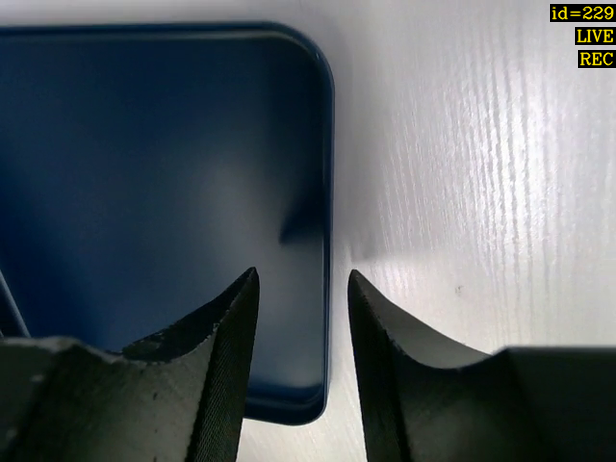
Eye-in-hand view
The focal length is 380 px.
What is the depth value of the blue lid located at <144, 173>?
Somewhere near 164 millimetres.
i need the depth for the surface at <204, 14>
Approximately 130 millimetres.
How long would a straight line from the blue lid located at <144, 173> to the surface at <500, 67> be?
Somewhere around 143 millimetres.
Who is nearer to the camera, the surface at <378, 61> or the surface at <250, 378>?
the surface at <378, 61>
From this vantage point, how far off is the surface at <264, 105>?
Roughly 141 millimetres from the viewpoint.
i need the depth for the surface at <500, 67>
About 120 millimetres from the camera.
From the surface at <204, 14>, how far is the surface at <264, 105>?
About 36 millimetres, straight-line.
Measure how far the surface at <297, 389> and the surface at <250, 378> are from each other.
roughly 27 millimetres
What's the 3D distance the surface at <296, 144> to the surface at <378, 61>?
My estimate is 41 millimetres.
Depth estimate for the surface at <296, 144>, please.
Somewhere near 145 millimetres.
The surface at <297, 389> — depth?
204 millimetres or so.
